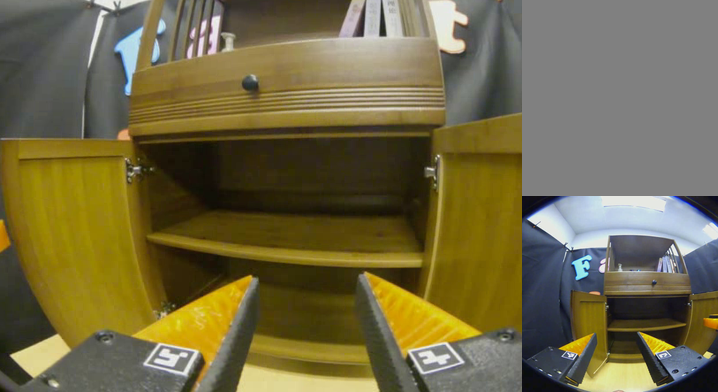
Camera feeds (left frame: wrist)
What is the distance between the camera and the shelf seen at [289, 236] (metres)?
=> 0.594
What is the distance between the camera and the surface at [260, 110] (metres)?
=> 0.412
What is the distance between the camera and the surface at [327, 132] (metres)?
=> 0.393
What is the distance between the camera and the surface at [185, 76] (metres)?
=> 0.447
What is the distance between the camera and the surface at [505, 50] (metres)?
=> 0.721
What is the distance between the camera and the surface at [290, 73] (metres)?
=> 0.390
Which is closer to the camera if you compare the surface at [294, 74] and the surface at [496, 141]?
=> surface at [496, 141]
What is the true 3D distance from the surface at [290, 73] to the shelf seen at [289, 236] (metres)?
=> 0.371
